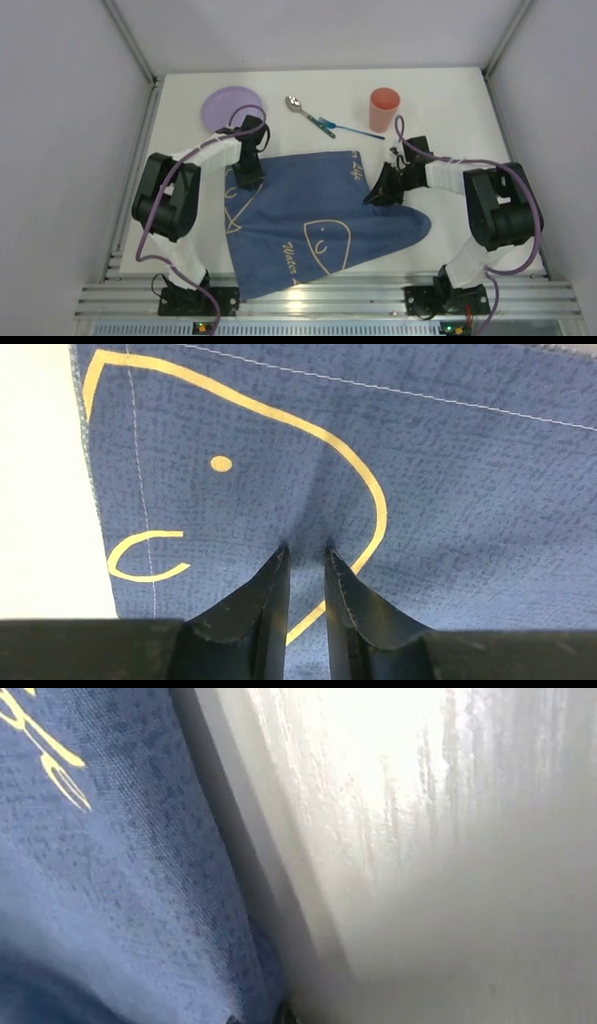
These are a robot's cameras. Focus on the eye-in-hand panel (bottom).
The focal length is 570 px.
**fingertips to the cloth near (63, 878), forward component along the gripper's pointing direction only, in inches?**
That'd be 1.7 inches.

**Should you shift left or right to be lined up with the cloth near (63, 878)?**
That's left.

